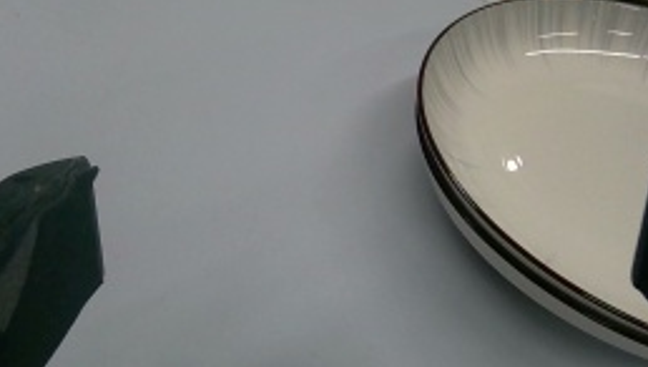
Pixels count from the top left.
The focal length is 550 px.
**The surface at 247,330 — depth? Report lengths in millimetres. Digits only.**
179

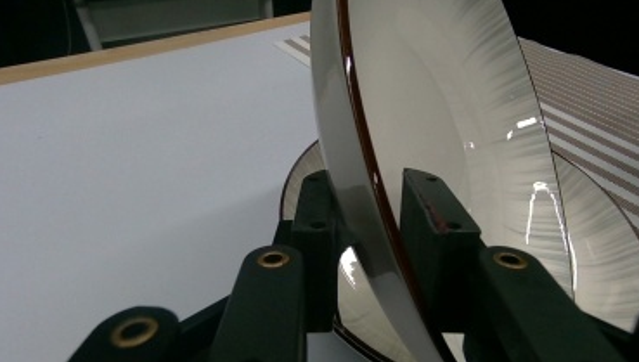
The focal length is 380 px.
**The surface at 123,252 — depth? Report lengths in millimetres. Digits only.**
217

